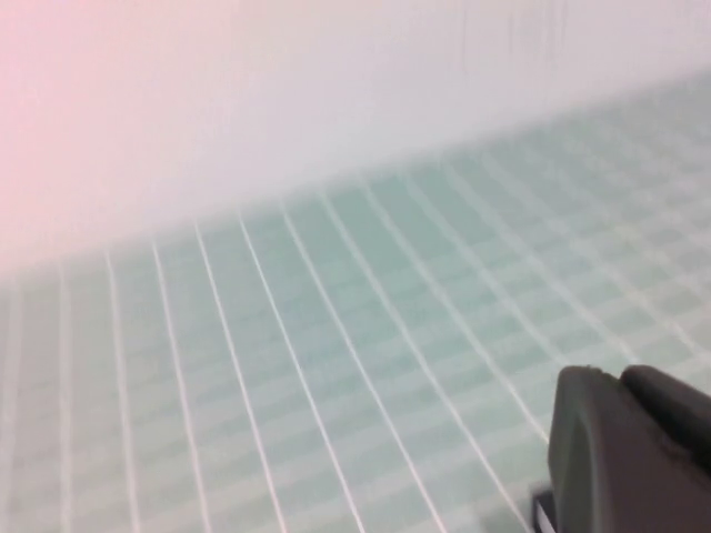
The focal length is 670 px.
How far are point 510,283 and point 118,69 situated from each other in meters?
0.42

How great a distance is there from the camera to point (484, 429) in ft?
1.59

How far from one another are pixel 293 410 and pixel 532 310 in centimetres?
21.8

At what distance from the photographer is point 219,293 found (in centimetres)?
67.1

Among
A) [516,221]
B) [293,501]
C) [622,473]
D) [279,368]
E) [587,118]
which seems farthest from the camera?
[587,118]

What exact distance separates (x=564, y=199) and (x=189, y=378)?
0.41 m

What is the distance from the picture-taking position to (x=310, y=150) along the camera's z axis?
2.489 feet

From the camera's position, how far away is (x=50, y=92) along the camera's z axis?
63.7 cm

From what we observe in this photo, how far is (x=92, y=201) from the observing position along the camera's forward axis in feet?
2.34

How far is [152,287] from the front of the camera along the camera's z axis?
699mm

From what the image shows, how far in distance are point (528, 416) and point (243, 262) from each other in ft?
1.14

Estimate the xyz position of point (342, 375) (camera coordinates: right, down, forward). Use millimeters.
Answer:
(-7, 83, 551)

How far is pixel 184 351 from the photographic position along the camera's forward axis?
0.61 m

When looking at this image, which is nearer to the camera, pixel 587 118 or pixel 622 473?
pixel 622 473

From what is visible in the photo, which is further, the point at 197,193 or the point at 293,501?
the point at 197,193

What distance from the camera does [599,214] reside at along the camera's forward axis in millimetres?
664

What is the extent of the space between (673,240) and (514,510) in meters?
0.32

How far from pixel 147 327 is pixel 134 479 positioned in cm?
18.0

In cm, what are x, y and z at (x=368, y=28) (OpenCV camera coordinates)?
(1.8, -25.8, 70.3)

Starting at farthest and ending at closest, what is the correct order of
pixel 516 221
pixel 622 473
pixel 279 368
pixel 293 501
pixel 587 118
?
1. pixel 587 118
2. pixel 516 221
3. pixel 279 368
4. pixel 293 501
5. pixel 622 473

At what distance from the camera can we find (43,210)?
70.3cm

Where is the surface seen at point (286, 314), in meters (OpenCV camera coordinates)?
(-0.061, 0.037, 0.626)
